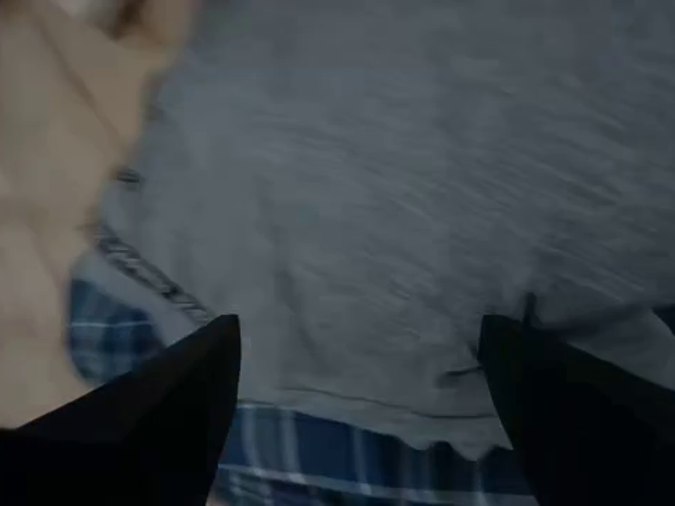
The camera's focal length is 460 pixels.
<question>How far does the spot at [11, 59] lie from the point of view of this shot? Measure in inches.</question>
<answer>18.9 in</answer>
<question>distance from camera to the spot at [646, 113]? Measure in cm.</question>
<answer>17.9 cm</answer>
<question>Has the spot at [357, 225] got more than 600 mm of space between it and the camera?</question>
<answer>no</answer>
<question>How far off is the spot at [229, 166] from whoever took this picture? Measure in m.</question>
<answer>0.285 m</answer>
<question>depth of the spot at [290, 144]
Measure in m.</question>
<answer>0.263 m</answer>
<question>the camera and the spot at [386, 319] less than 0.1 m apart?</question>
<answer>no</answer>
